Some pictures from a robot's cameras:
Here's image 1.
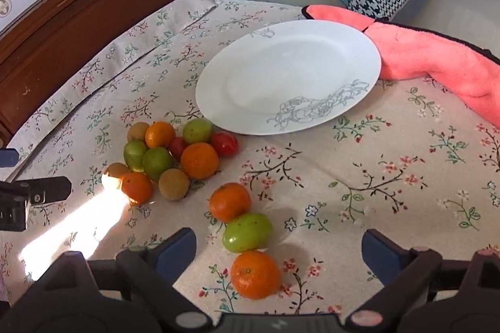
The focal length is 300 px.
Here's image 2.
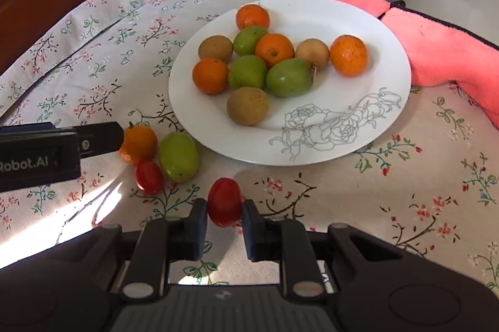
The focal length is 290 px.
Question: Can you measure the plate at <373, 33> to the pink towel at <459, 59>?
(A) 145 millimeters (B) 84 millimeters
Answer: B

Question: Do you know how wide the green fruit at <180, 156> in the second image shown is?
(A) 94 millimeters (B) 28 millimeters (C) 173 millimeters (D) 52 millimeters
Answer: B

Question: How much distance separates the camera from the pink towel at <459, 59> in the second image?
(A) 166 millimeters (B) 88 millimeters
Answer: A

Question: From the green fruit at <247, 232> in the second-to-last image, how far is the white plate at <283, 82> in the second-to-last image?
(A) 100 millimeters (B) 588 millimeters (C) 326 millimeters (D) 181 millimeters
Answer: D

